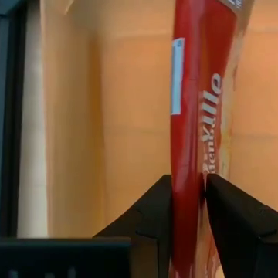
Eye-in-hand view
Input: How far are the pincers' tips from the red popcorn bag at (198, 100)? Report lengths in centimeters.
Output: About 4.1 centimeters straight-line.
